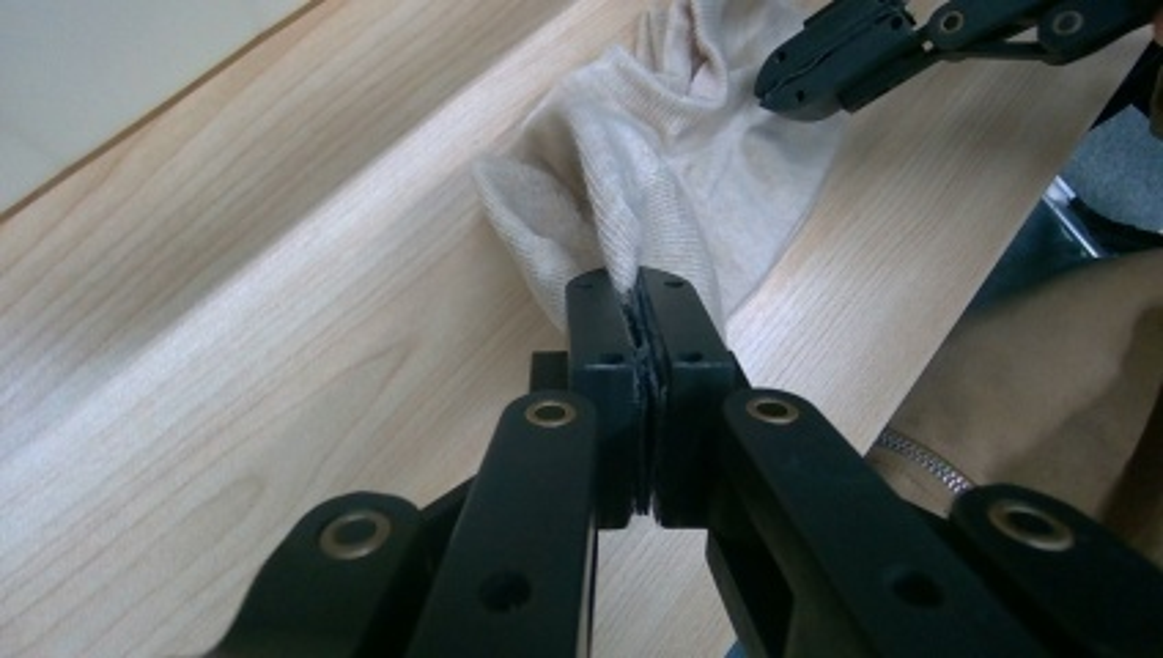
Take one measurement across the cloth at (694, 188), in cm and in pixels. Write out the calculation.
Actual size ≈ 8.4 cm
Edges: (579, 69), (770, 266)
Apparent size = sqrt((770 - 579)^2 + (266 - 69)^2) = 274 px
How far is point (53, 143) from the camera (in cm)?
13.2
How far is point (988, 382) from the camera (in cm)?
24.6
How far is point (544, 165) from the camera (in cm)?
15.8
